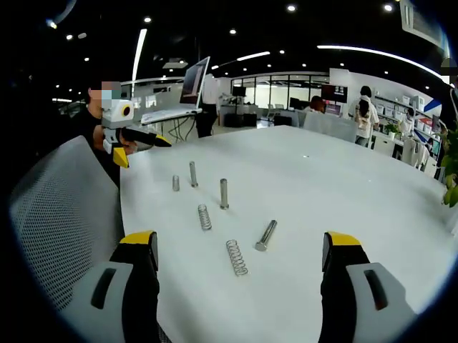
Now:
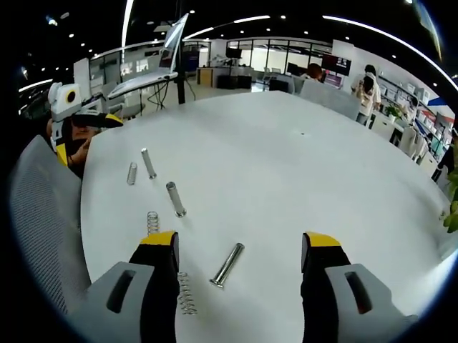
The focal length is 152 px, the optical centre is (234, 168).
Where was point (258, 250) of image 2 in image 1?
[287, 224]
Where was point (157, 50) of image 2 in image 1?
[165, 87]
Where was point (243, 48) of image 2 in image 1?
[247, 85]
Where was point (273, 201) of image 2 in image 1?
[292, 197]
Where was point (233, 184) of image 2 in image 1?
[261, 188]
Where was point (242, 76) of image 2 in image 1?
[248, 114]
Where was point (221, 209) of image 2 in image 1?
[255, 202]
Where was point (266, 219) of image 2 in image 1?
[289, 207]
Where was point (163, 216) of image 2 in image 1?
[211, 209]
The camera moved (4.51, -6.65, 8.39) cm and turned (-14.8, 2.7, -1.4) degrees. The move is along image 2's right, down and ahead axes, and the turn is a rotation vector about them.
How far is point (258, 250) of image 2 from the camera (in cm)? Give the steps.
Same point in image 1: (287, 224)
Lens distortion: too large to triangulate
Estimated depth: about 16.4 cm
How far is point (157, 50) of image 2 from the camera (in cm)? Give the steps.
Same point in image 1: (165, 87)
Lens distortion: too large to triangulate
Estimated depth: about 333.5 cm
